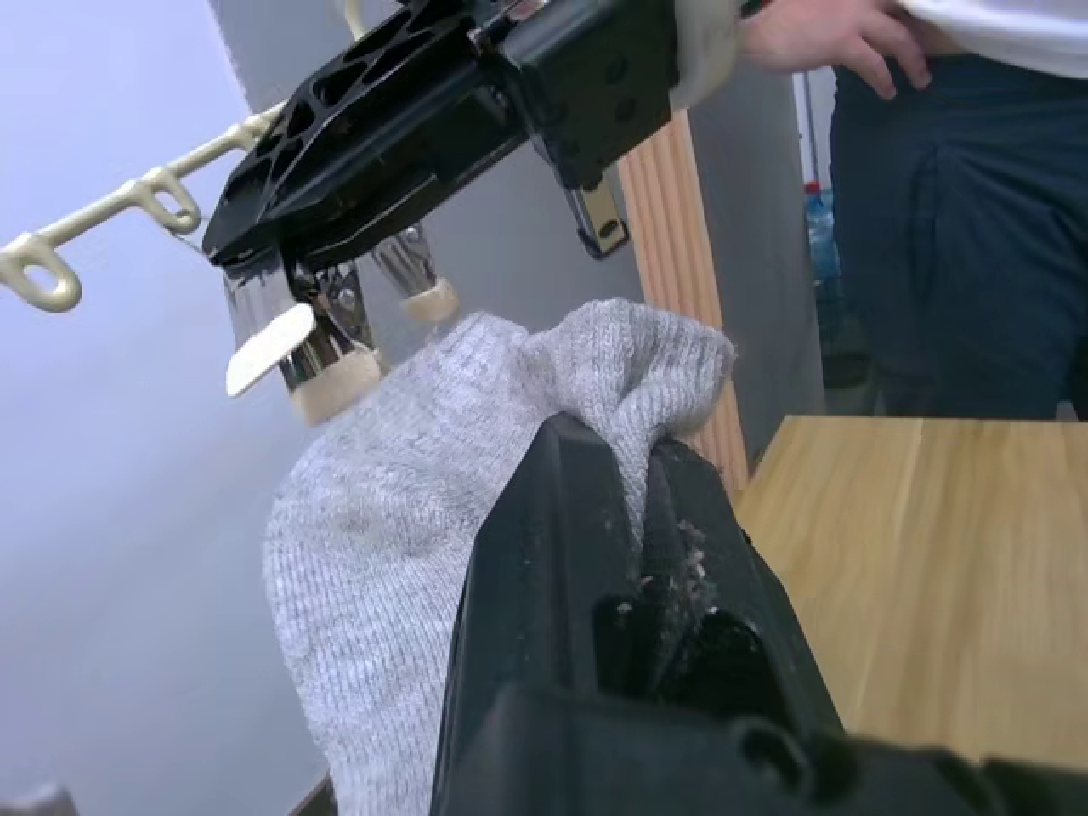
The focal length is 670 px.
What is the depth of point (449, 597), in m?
0.09
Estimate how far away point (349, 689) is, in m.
0.09
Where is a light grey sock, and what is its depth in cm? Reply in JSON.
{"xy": [383, 505], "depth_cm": 10.6}
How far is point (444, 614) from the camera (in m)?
0.09
